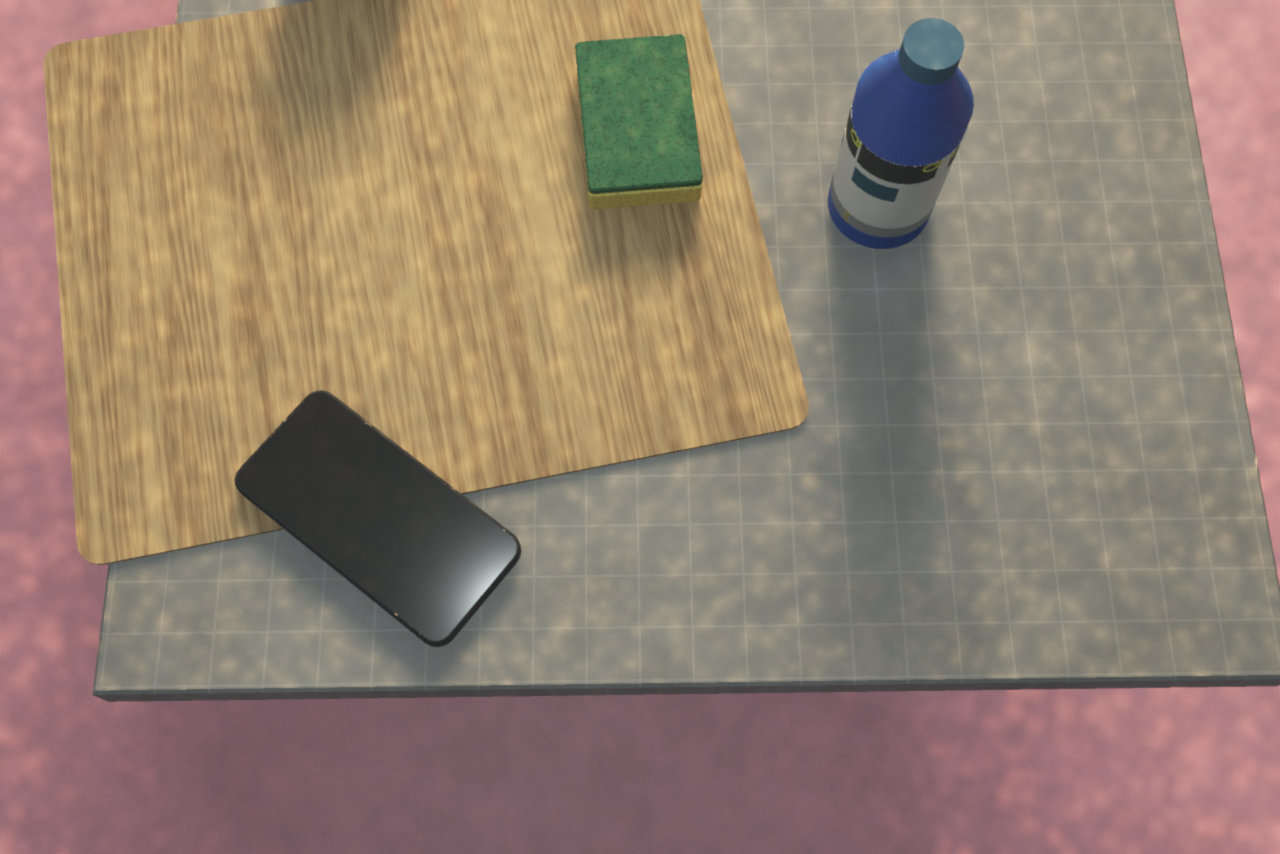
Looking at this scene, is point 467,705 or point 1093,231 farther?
point 467,705

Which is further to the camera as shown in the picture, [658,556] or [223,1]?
[223,1]

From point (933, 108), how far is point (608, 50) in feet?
0.728

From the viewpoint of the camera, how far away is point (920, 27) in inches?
26.33

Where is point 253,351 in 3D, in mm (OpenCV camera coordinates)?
(-220, -43, 774)

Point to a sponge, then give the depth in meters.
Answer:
[638,122], 0.799 meters

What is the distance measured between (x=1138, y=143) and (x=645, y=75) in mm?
303

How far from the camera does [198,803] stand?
4.341 ft

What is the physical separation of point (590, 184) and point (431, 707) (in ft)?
2.401

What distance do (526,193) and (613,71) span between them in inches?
3.52

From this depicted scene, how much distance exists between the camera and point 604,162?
78.9 cm

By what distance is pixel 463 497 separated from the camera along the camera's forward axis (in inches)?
29.01

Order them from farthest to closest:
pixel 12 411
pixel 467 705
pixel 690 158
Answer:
pixel 12 411
pixel 467 705
pixel 690 158

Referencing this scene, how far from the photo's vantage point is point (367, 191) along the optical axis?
0.810 meters

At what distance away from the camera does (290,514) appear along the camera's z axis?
0.732 m

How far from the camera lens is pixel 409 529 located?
28.74 inches

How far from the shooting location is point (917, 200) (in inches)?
29.58

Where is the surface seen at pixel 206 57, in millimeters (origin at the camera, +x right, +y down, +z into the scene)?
(-268, -229, 842)
